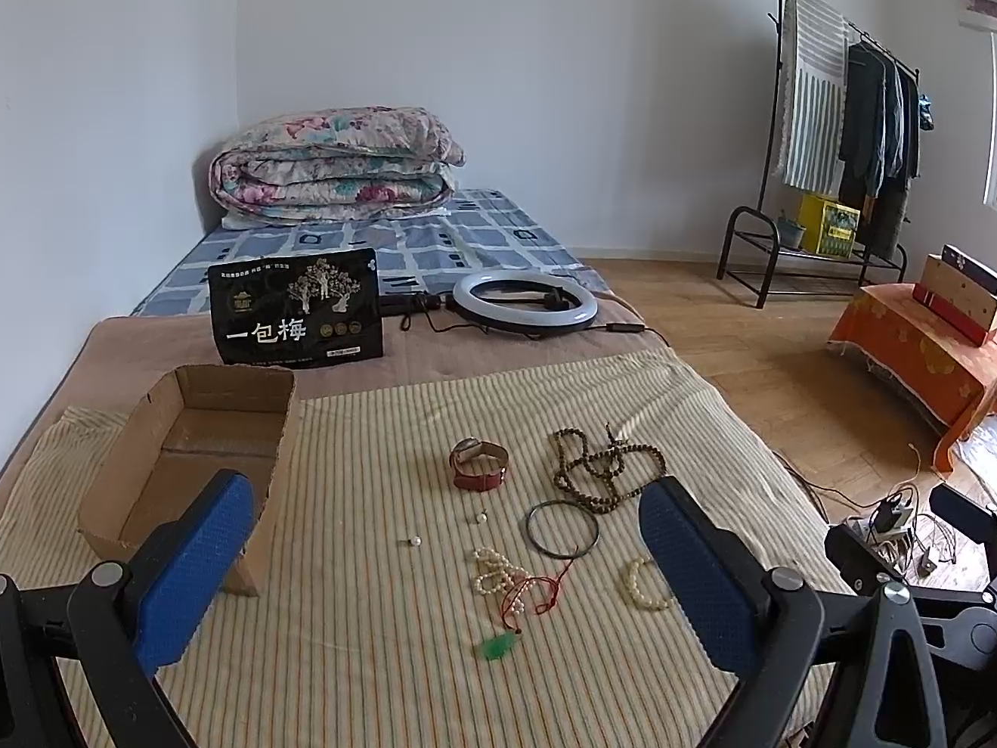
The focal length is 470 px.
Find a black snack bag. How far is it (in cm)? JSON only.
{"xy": [298, 312], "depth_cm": 61.5}
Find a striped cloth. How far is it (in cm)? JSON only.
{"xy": [354, 660], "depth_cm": 28.6}
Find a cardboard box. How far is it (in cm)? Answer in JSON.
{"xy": [206, 417], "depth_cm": 50.7}
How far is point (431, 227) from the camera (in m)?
1.284
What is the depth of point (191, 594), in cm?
7.4
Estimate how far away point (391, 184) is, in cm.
131.8
